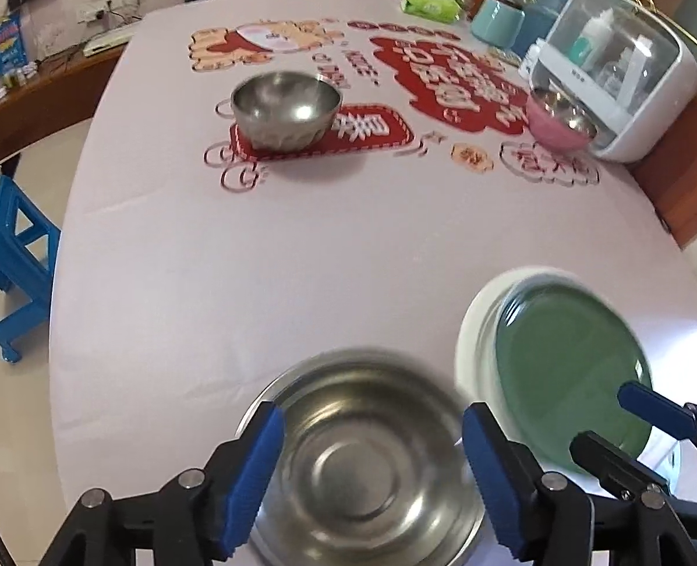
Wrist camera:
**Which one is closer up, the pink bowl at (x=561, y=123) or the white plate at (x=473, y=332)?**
The white plate

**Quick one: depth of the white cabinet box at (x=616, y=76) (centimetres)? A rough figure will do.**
40 cm

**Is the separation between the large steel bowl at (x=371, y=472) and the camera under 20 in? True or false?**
True

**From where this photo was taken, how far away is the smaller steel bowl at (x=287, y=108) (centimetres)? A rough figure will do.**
35 cm

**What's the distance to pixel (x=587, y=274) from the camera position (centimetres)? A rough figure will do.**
35 cm

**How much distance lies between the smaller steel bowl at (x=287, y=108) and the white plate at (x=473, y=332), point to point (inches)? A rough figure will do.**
11 in

